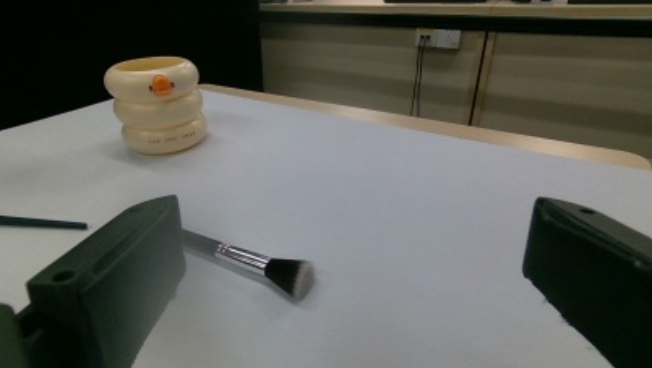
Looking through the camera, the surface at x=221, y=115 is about 0.529m away.
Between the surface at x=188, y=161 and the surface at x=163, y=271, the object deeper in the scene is the surface at x=188, y=161.
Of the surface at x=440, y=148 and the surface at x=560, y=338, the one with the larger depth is the surface at x=440, y=148.
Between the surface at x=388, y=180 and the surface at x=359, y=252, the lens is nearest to the surface at x=359, y=252.
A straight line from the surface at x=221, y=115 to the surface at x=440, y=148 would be 0.319m long.
